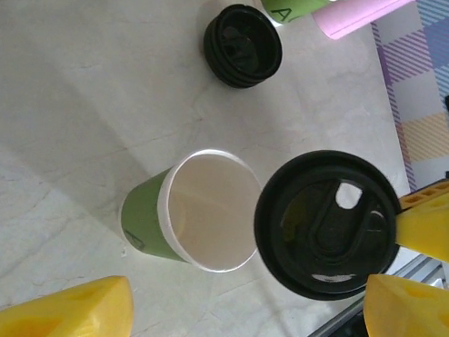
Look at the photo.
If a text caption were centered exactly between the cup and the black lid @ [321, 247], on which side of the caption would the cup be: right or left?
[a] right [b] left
b
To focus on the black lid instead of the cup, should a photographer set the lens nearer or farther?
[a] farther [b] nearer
b
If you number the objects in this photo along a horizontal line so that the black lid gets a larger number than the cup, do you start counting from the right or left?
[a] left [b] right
a
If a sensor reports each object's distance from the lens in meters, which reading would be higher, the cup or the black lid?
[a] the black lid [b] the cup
b
